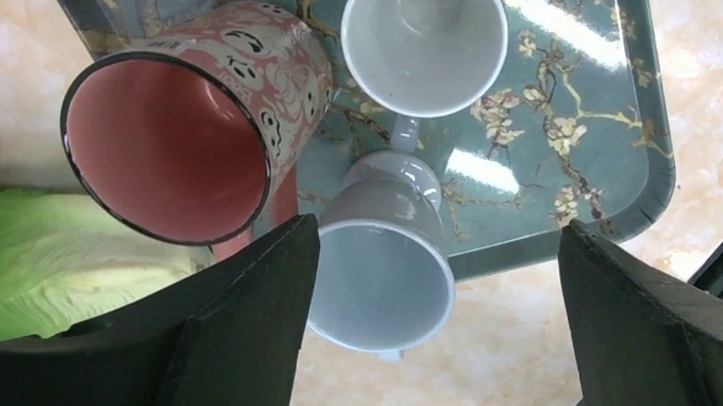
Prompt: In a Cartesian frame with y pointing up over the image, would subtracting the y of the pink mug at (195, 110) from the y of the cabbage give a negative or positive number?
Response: negative

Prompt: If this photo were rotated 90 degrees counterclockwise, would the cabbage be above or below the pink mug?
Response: below

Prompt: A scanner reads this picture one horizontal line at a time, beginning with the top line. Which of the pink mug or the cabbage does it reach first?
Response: the pink mug

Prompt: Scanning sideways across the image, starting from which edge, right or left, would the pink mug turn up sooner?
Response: left

